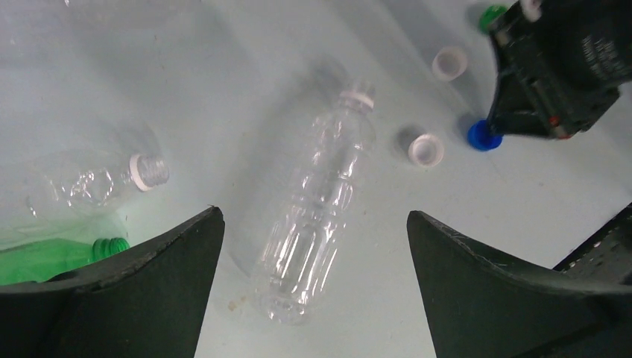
> what's the side-to-side gap from the fingers to the white cap seen at (x=426, y=149)
Tell me briefly.
Estimate: 110mm right.
> fingertips to the green bottle seen at (x=33, y=261) under 100mm?
no
> The blue cap seen at (x=486, y=142) sideways from the fingers: how far? Tell me briefly.
Roughly 168mm right for the blue cap seen at (x=486, y=142).
> Along the approach direction, how far must the gripper still advance to reach the white cap seen at (x=426, y=149)? Answer in a sentence.
I'd say 142mm.
